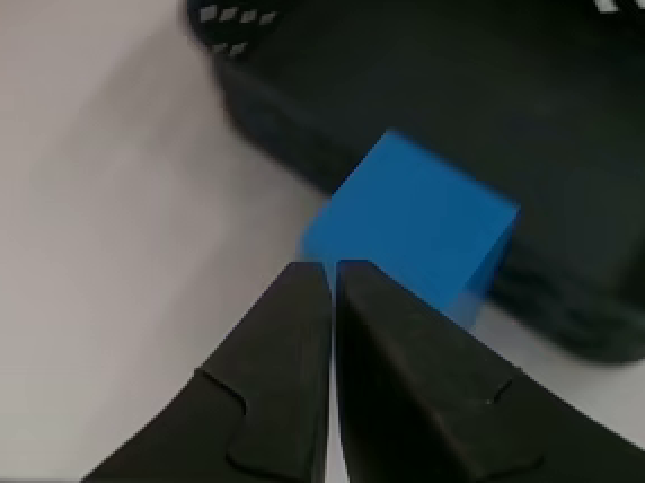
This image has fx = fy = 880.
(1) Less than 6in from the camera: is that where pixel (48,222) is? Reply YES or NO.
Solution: NO
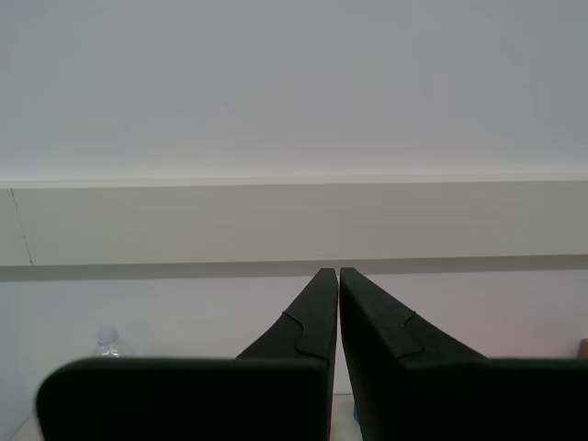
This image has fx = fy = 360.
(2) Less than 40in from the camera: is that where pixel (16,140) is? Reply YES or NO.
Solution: YES
